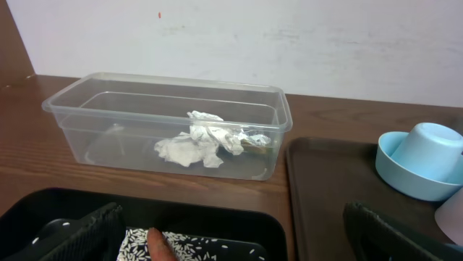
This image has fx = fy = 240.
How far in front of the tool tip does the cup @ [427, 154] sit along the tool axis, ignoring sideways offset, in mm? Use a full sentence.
In the pointing direction, the distance still to close between the jaws and the cup @ [427, 154] is 189 millimeters.
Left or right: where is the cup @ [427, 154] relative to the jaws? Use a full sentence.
With the gripper as reference, the cup @ [427, 154] sits to the right.
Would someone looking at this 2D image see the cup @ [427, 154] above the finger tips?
Yes.
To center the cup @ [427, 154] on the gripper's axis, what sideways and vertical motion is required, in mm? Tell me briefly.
It's 254 millimeters right and 89 millimeters down.
